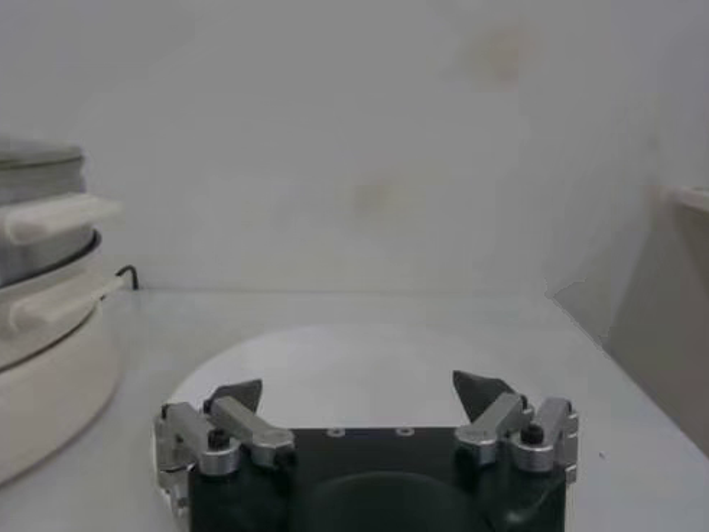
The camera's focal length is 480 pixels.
Operator: how far is the spot at pixel (595, 427) from the spot at pixel (464, 161) in real life
I need it in inches.
Robot: 14.3
Operator: Of the spot at pixel (464, 161) and the spot at pixel (72, 208), is the latter farther from the camera? Write 1 for yes and 0 for no.
Robot: 0
Operator: Work out how far the spot at pixel (72, 208) is from the spot at pixel (688, 256). I need it in inches.
Robot: 29.4
Operator: Distance, the spot at pixel (511, 324) to the spot at pixel (636, 305) in inches?
Robot: 9.1
Operator: Which object, the spot at pixel (636, 305) or the spot at pixel (511, 324), has more distance to the camera?
Robot: spot at pixel (636, 305)
Operator: closer one? the spot at pixel (688, 256) / the spot at pixel (595, 427)
Robot: spot at pixel (595, 427)
Operator: 60 inches — is the spot at pixel (536, 54) closer than that to the camera? Write 1 for yes and 0 for no.
Robot: 1
